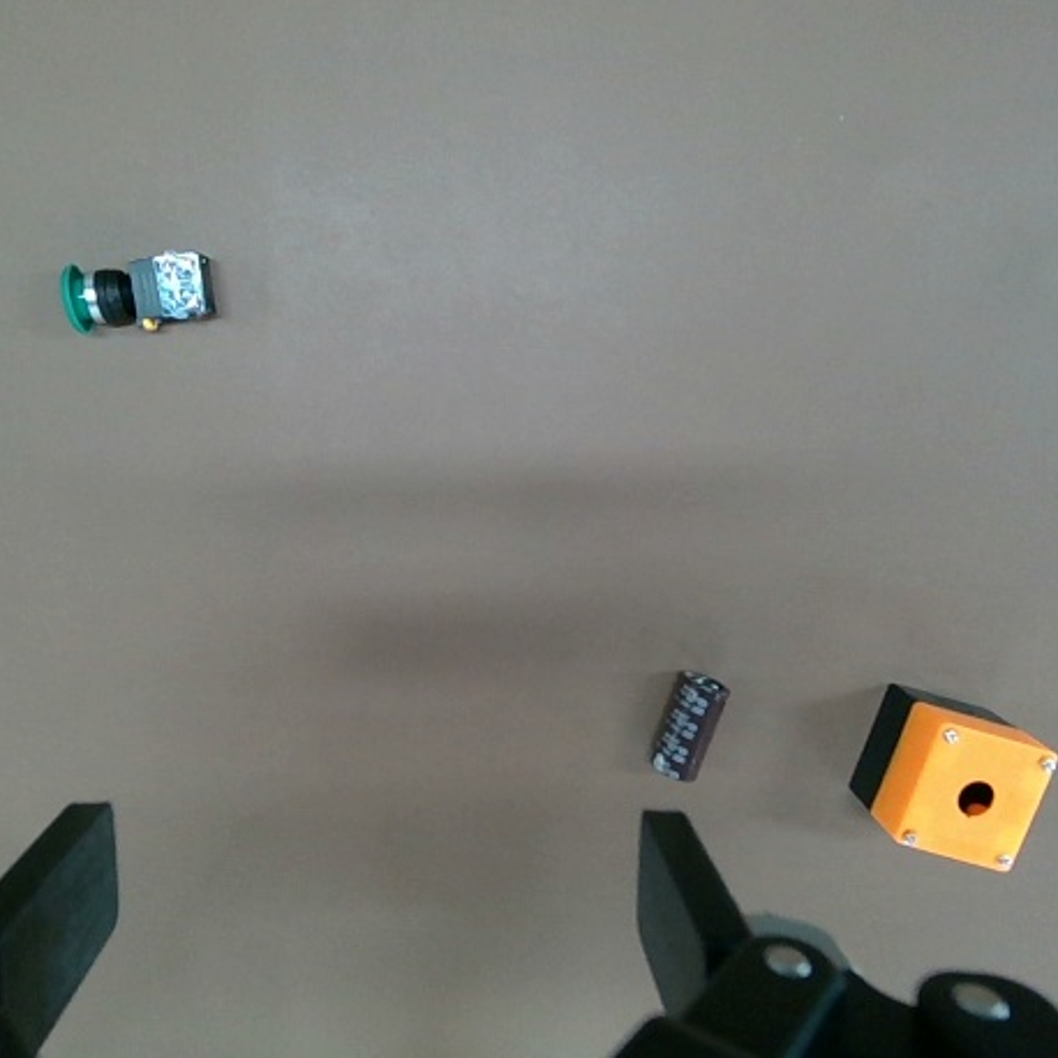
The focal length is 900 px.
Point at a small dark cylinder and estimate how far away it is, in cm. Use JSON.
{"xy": [691, 721], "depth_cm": 53.8}
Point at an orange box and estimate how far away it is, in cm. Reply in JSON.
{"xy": [957, 779], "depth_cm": 50.5}
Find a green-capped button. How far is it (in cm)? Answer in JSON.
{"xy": [132, 294], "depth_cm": 49.9}
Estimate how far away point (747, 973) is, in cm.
10.4
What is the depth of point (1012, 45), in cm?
49.4
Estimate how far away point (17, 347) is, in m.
0.529
